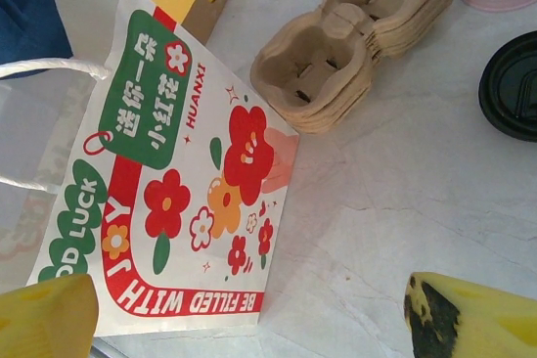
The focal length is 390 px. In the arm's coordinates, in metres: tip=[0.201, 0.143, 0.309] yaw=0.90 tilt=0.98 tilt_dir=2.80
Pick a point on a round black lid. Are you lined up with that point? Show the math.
Round black lid: pixel (527, 87)
Where the gripper would land if it went straight down: (398, 320)
Error right in the picture: about 0.140 m
Error up in the picture: about 0.177 m
Picture right, in the arm's axes = (cos(yaw), sin(yaw)) = (cos(0.90), sin(0.90)) = (0.622, 0.783)
Picture up, in the arm's axes = (-sin(yaw), cos(yaw)) = (-0.783, 0.622)
Move = error right * picture right + error up * picture up = 0.140 * (0.622, 0.783) + 0.177 * (-0.783, 0.622) = (-0.052, 0.220) m
Goal = tip + move = (0.201, 0.143) + (-0.052, 0.220) = (0.149, 0.363) m
Length of the move = sqrt((-0.052)^2 + 0.220^2) = 0.226 m
Lined up (within 0.02 m)? 0.226 >= 0.02, so no
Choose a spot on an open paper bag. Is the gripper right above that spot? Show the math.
Open paper bag: pixel (171, 196)
Where the gripper would land if it went straight down: (398, 320)
Error right in the picture: about -0.110 m
Error up in the picture: about 0.075 m
Picture right, in the arm's axes = (cos(yaw), sin(yaw)) = (cos(0.90), sin(0.90)) = (0.622, 0.783)
Picture up, in the arm's axes = (-sin(yaw), cos(yaw)) = (-0.783, 0.622)
Move = error right * picture right + error up * picture up = -0.110 * (0.622, 0.783) + 0.075 * (-0.783, 0.622) = (-0.127, -0.039) m
Goal = tip + move = (0.201, 0.143) + (-0.127, -0.039) = (0.074, 0.104) m
Length of the move = sqrt((-0.127)^2 + (-0.039)^2) = 0.133 m
Lined up (within 0.02 m)? 0.133 >= 0.02, so no
